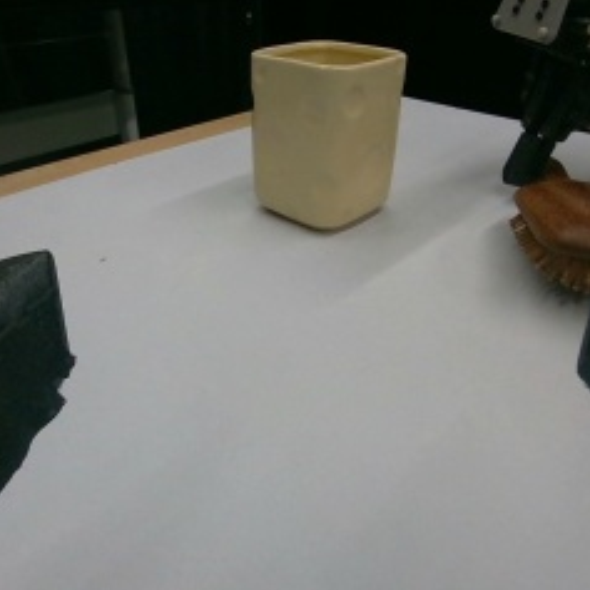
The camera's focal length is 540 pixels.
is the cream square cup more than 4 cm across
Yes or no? Yes
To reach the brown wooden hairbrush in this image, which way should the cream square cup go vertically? Down
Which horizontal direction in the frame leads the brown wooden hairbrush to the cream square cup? Left
